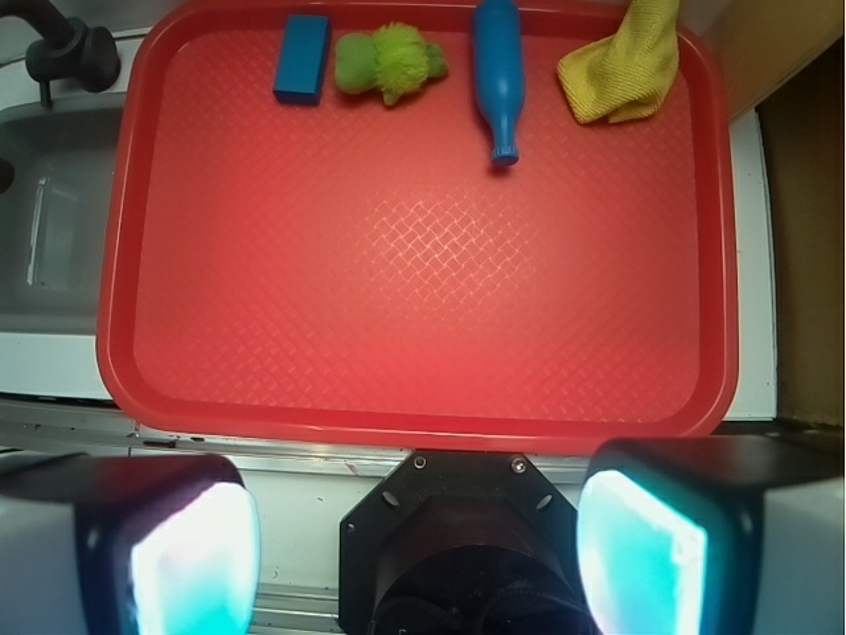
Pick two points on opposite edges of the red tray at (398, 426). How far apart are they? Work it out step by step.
Physical size ≈ 39.9 cm
Opposite edges: (109, 227), (732, 227)
Apparent size = 732 - 109 = 623 px
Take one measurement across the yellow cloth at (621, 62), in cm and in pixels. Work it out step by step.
Physical size ≈ 7.6 cm
Opposite edges: (559, 62), (678, 62)
Apparent size = 678 - 559 = 119 px
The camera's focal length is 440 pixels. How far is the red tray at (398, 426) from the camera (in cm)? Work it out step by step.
Depth = focal length · physical size / apparent size = 440 · 39.9 / 623 = 28.2 cm
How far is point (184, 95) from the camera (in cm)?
29.3
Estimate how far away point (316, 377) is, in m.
0.28
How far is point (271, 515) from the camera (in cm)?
27.2
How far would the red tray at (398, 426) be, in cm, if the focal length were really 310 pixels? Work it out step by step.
Depth = focal length · physical size / apparent size = 310 · 39.9 / 623 = 19.9 cm
